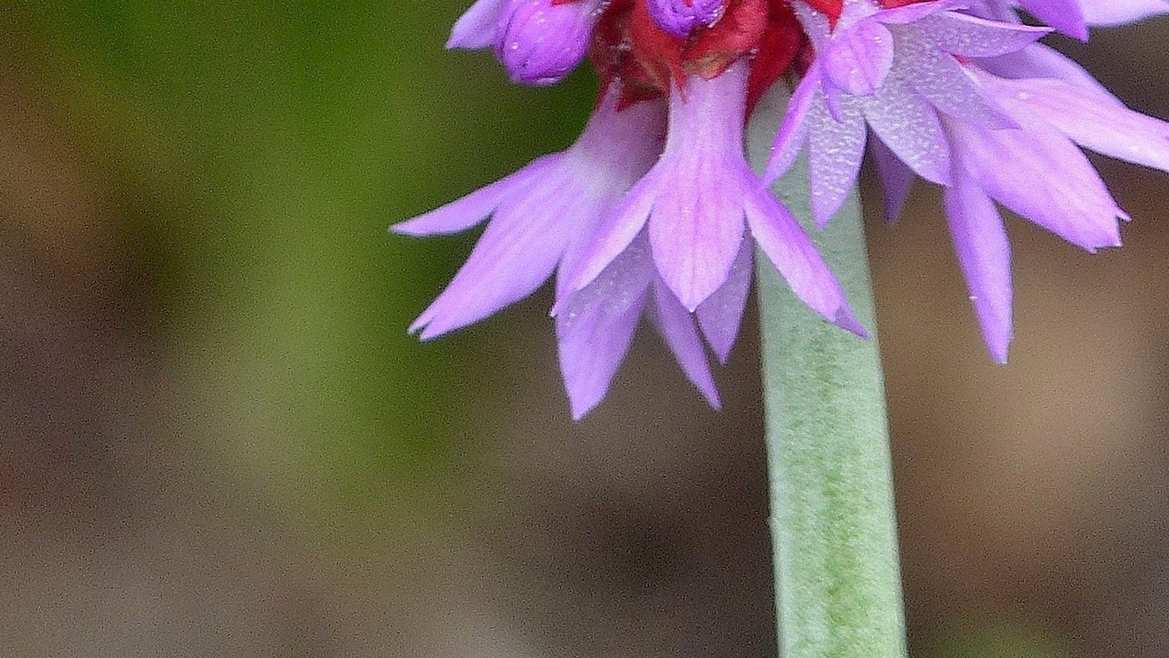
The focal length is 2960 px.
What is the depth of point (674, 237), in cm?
13.3
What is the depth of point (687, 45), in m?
0.14
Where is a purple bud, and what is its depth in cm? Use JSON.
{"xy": [546, 33], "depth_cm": 13.9}
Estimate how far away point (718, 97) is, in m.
0.14
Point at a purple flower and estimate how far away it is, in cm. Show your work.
Pixel: (554, 242)
Endpoints: (481, 188), (721, 355)
Size in the image = sqrt((721 - 481)^2 + (355 - 188)^2) = 292 px
True size ≈ 1.4 cm
Depth = focal length * true size / size in the image = 2960 * 1.4 / 292 = 14.2 cm
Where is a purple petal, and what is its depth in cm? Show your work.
Pixel: (701, 185)
Endpoints: (684, 308), (714, 75)
Size in the image = sqrt((714 - 684)^2 + (308 - 75)^2) = 235 px
True size ≈ 1.1 cm
Depth = focal length * true size / size in the image = 2960 * 1.1 / 235 = 13.9 cm
